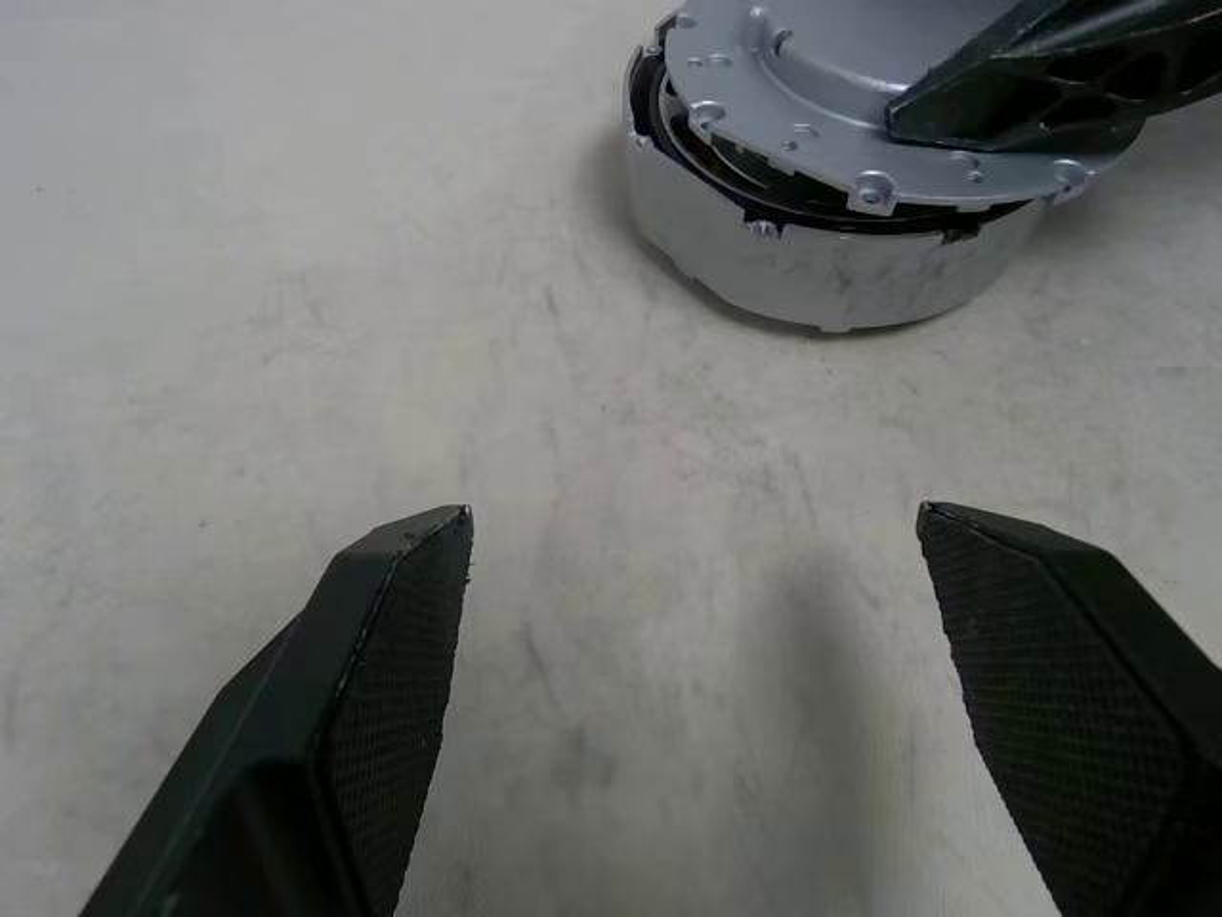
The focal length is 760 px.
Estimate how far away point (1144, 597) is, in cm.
6.9
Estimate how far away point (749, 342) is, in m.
0.163
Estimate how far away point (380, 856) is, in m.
0.067
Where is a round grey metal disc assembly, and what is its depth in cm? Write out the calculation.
Pixel: (774, 186)
Endpoints: (629, 165), (1110, 165)
Span in pixels = 1110 - 629 = 481 px
Actual span ≈ 8.9 cm
Depth = focal length · actual span / span in pixels = 760 · 8.9 / 481 = 14.1 cm
